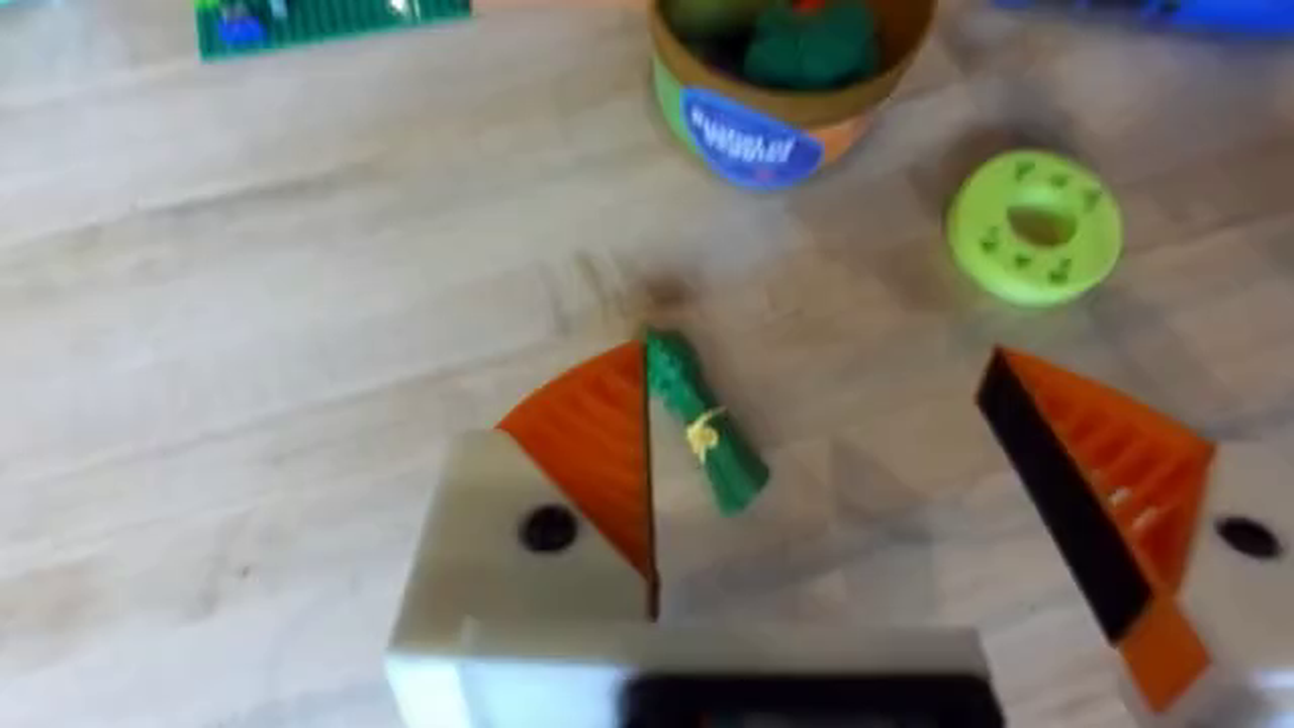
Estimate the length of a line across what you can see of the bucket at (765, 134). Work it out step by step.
Physical size: about 12.1 cm
Edge pixels: (656, 95), (890, 95)
Apparent size = 890 - 656 = 234 px
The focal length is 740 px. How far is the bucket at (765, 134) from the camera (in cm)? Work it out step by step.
Depth = focal length * physical size / apparent size = 740 * 12.1 / 234 = 38.3 cm
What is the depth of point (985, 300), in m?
0.414
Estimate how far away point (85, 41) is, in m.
0.465
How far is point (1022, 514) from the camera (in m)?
0.375
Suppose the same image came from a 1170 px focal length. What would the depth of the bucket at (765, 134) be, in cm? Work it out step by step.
Depth = focal length * physical size / apparent size = 1170 * 12.1 / 234 = 60.5 cm
